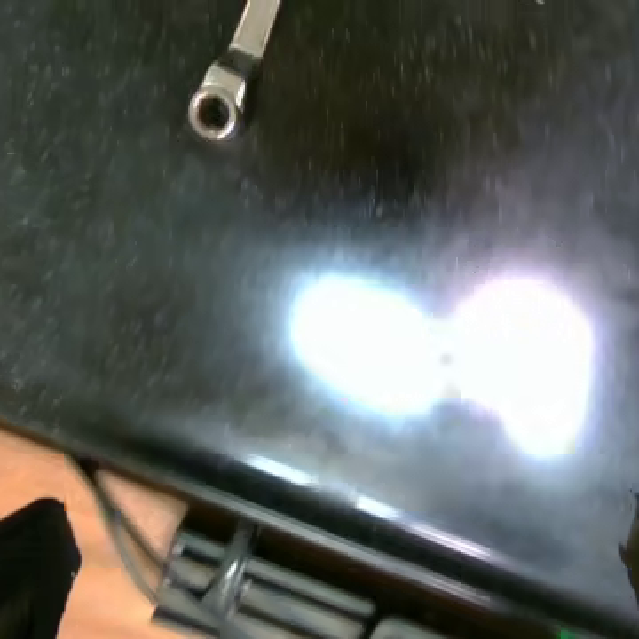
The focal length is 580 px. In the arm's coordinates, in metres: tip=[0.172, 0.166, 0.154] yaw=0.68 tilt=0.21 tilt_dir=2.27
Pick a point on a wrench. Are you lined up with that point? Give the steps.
Wrench: at (215, 114)
Going straight down, the gripper lands at: (361, 321)
Error right in the image ~ -0.055 m
Error up in the image ~ 0.079 m
Image right, in the arm's axes = (cos(yaw), sin(yaw)) = (cos(0.68), sin(0.68)) = (0.778, 0.629)
Image up, in the arm's axes = (-sin(yaw), cos(yaw)) = (-0.629, 0.778)
Move = error right * image right + error up * image up = -0.055 * (0.778, 0.629) + 0.079 * (-0.629, 0.778) = (-0.092, 0.027) m
Goal = tip + move = (0.172, 0.166) + (-0.092, 0.027) = (0.080, 0.193) m
Distance to move = sqrt((-0.092)**2 + 0.027**2) = 0.096 m
Lined up (within 0.02 m)? 0.096 >= 0.02, so no
